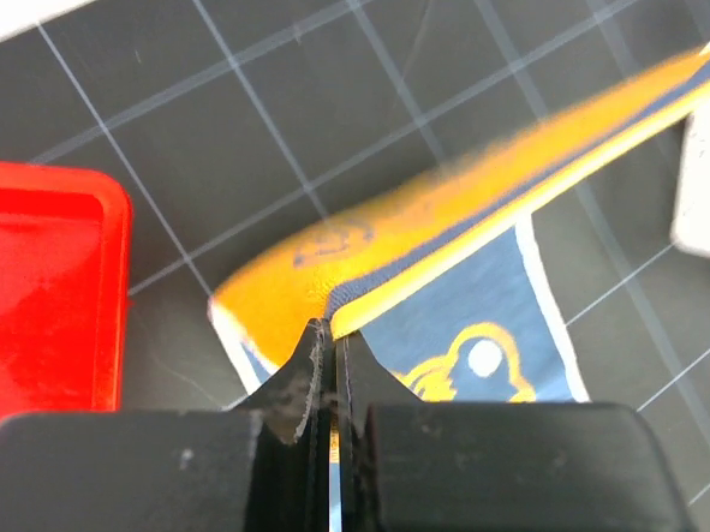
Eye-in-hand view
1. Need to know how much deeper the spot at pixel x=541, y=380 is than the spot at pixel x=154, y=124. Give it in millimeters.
68mm
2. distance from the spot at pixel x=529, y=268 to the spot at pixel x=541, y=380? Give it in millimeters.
97mm
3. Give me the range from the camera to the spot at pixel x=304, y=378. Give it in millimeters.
95mm
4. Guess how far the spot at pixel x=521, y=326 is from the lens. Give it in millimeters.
401mm
